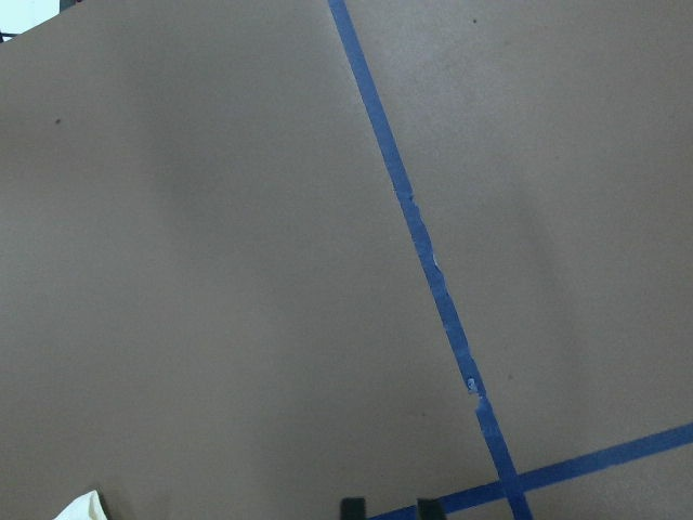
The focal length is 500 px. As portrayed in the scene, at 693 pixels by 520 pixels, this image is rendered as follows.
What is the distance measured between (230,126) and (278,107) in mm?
36

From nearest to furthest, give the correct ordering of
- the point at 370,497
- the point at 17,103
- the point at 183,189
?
the point at 370,497
the point at 183,189
the point at 17,103

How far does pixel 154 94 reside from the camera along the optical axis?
0.351m

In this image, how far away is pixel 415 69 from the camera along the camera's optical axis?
31.6 centimetres

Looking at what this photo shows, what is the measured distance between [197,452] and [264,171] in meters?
0.187

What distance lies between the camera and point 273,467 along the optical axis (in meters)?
0.312

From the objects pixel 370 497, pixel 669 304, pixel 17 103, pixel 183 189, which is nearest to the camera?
pixel 669 304

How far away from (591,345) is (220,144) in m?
0.263

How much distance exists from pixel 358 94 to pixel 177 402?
0.762 feet

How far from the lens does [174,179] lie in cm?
34.2

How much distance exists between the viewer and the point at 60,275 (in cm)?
35.3

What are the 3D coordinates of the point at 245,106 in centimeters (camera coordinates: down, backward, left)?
(-10.2, -33.7, 6.9)

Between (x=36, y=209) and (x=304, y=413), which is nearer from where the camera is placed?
(x=304, y=413)

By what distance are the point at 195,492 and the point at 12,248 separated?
0.716 feet

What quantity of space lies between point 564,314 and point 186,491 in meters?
0.258

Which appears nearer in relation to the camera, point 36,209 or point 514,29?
point 514,29

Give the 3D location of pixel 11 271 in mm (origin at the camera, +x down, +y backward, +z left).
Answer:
(9, -361, 243)

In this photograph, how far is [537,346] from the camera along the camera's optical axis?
0.288 m

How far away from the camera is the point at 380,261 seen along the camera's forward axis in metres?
0.310

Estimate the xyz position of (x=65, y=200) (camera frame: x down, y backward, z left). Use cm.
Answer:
(-4.1, -35.7, 20.2)

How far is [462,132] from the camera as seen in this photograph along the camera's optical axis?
1.008 feet

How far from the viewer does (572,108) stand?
0.971 feet

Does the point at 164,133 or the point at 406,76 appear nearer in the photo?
the point at 406,76
